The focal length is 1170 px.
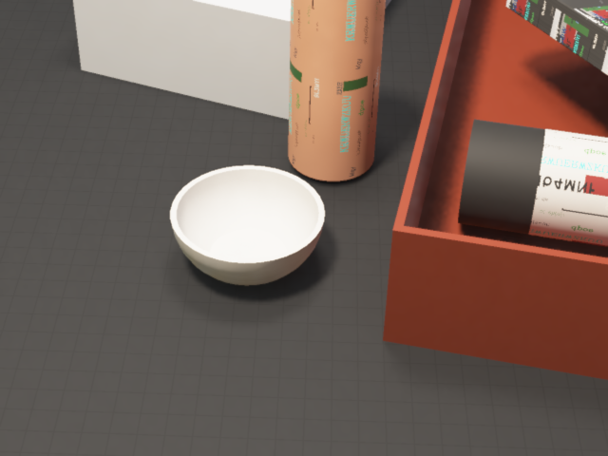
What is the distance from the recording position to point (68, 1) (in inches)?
34.41

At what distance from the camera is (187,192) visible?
64.6 cm

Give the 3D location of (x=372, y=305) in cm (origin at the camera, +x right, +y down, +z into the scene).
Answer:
(3.7, 4.2, 62.8)

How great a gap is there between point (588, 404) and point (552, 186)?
12.2cm

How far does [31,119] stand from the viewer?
75.5cm

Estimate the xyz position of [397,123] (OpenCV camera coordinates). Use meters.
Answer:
(0.061, -0.068, 0.760)

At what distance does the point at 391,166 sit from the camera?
72.4cm

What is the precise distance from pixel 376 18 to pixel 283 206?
117 mm

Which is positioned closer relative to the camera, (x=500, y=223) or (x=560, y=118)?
(x=500, y=223)

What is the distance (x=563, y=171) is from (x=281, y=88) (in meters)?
0.202

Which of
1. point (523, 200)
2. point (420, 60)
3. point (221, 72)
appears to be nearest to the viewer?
point (523, 200)

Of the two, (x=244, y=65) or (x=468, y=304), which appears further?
(x=244, y=65)

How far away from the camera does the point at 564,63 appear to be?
0.816m

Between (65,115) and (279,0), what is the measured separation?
0.521 feet

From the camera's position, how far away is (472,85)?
0.791m

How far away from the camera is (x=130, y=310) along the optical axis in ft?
2.038

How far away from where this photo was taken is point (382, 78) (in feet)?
2.629
